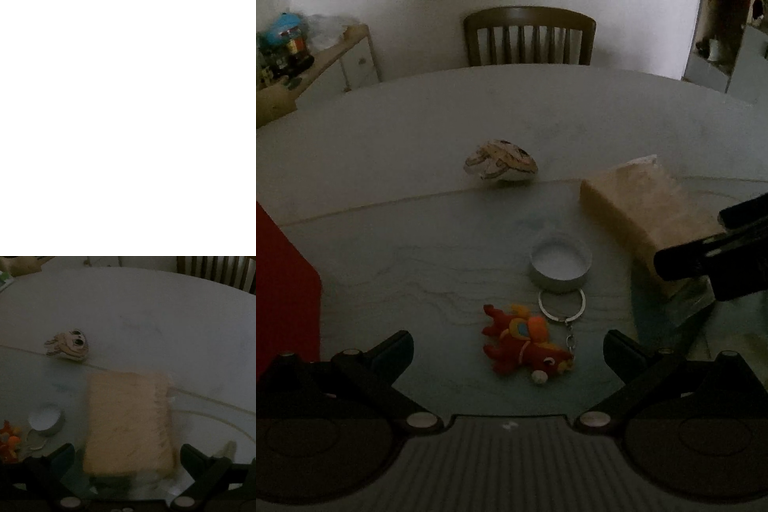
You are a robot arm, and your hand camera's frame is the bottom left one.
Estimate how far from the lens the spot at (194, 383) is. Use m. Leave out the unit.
0.21
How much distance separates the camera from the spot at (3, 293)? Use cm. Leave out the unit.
46
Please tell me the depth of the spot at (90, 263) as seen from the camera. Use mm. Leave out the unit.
753
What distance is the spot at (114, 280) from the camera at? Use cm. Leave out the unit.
37
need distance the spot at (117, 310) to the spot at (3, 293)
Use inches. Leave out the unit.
17
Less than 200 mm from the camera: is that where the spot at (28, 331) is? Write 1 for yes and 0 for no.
0
